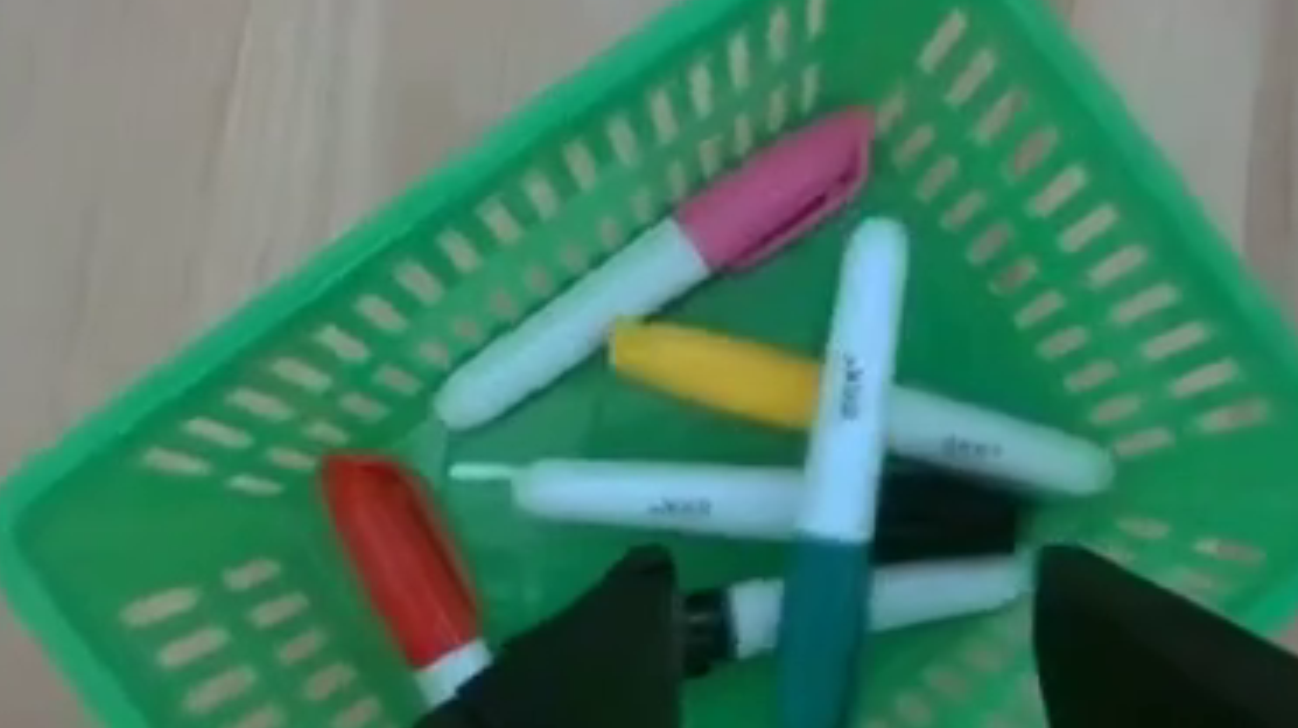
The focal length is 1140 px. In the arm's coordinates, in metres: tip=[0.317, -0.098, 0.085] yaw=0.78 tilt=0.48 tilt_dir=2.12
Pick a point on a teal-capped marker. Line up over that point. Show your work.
Teal-capped marker: pixel (827, 526)
Spot straight below the gripper: (756, 564)
Gap right in the picture: about 0.009 m
Gap up in the picture: about 0.006 m
Picture right, in the arm's axes = (cos(yaw), sin(yaw)) = (cos(0.78), sin(0.78)) = (0.711, 0.703)
Picture up, in the arm's axes = (-sin(yaw), cos(yaw)) = (-0.703, 0.711)
Move = gap right * picture right + gap up * picture up = 0.009 * (0.711, 0.703) + 0.006 * (-0.703, 0.711) = (0.002, 0.011) m
New position = tip + move = (0.317, -0.098) + (0.002, 0.011) = (0.319, -0.087) m
Distance to move = sqrt(0.002^2 + 0.011^2) = 0.011 m
Lined up before the move (within 0.02 m)? 0.011 < 0.02, so yes
